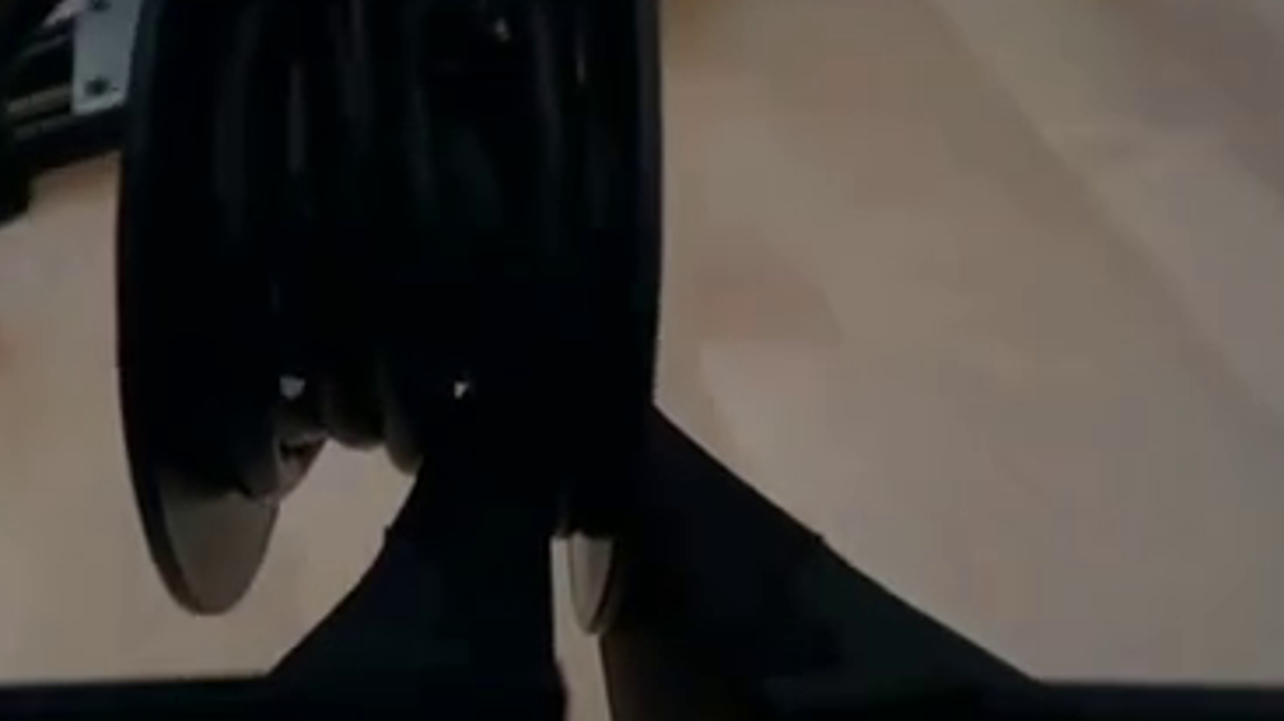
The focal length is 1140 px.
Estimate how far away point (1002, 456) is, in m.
0.293
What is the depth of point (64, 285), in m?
0.418
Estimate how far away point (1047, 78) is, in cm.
36.6
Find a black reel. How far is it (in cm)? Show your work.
Position in the image: (393, 194)
Endpoints: (120, 229), (659, 229)
Size in pixels = 659 - 120 = 539 px
True size ≈ 4.3 cm
Distance from the camera = focal length * true size / size in pixels = 1140 * 4.3 / 539 = 9.1 cm
